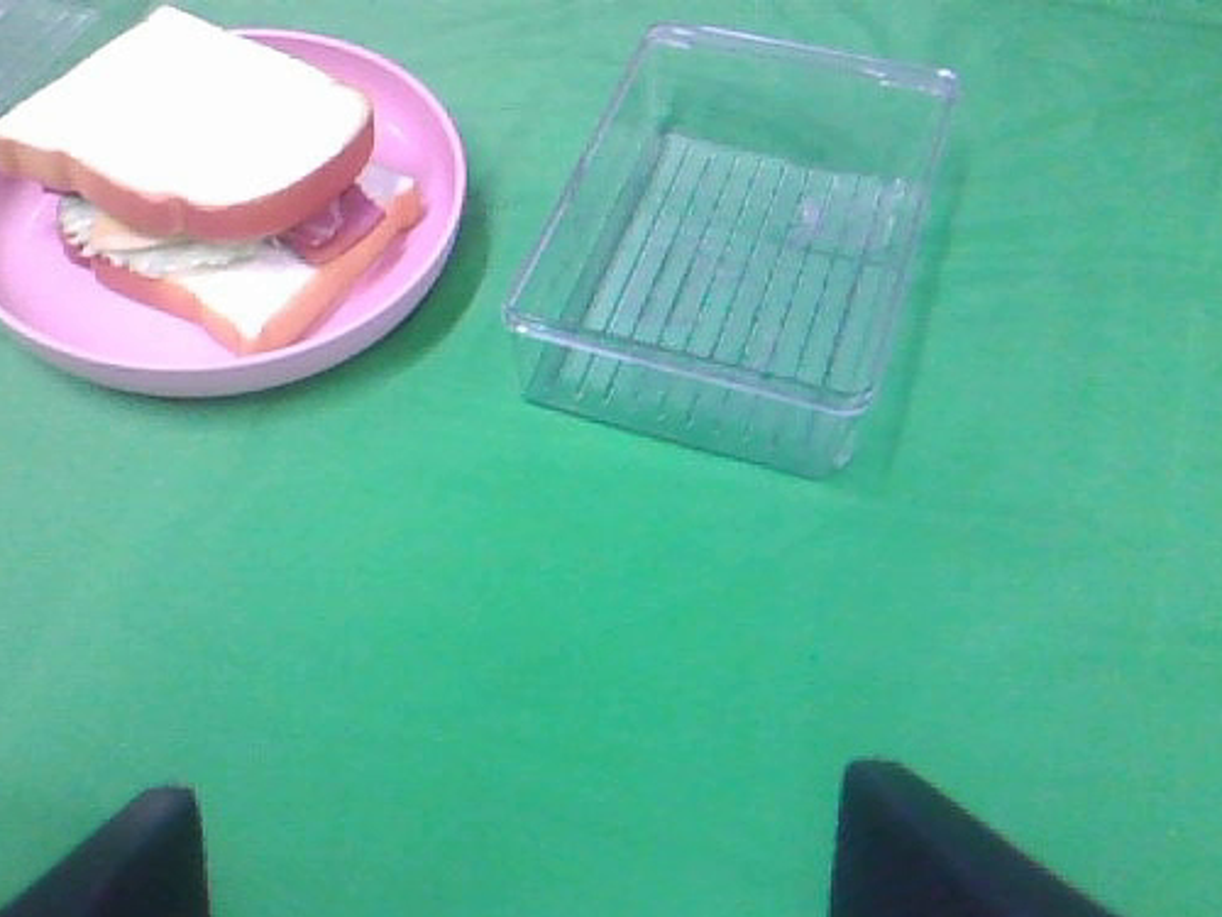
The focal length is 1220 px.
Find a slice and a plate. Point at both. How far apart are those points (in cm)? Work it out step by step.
Slice: pixel (199, 133), depth ≈ 46.9 cm
Plate: pixel (91, 331), depth ≈ 47.8 cm
Offset in the image plane ≈ 8.6 cm
Depth offset = 47.8 − 46.9 = 0.9 cm
Total distance = √(offset in the image plane² + depth offset²) = √(8.6² + 0.9²) = 8.6 cm
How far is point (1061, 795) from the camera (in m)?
0.373
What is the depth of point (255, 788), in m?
0.378
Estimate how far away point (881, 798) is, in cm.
10.8
